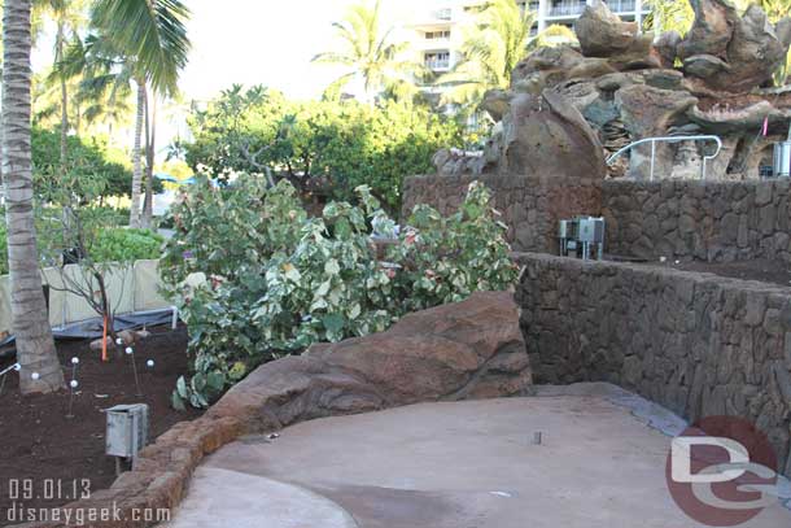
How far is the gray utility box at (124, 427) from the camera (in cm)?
618.0
